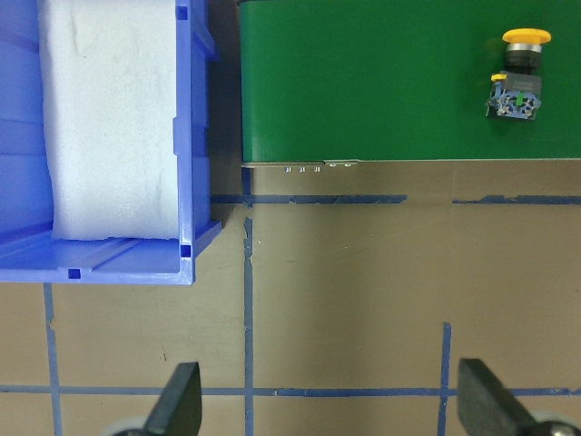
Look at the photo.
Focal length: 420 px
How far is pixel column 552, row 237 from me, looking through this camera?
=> 49.4 centimetres
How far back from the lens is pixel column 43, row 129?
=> 44.7 centimetres
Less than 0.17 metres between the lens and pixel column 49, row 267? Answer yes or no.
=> no
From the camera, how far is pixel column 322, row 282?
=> 50.0 centimetres
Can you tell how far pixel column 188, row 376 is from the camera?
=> 13.3 centimetres
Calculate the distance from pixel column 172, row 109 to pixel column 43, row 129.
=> 14.0 centimetres
